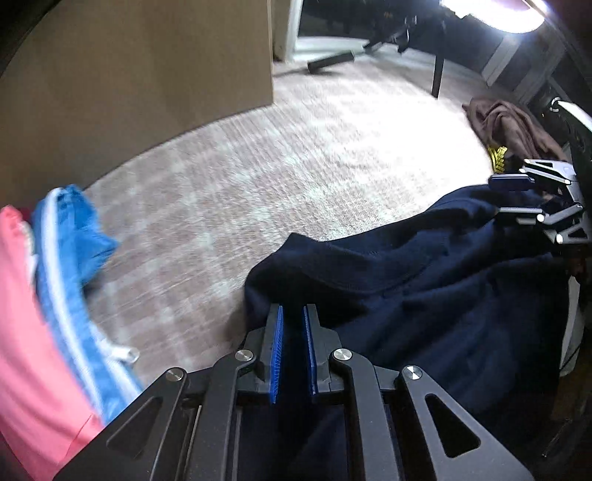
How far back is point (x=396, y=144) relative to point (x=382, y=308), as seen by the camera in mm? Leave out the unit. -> 92
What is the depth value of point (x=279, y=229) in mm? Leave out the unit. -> 167
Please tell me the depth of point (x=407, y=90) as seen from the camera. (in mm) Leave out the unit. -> 265
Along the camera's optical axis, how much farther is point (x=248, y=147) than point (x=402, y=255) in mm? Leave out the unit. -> 59
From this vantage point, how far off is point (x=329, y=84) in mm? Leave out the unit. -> 237
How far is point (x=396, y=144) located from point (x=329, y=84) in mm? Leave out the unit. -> 121
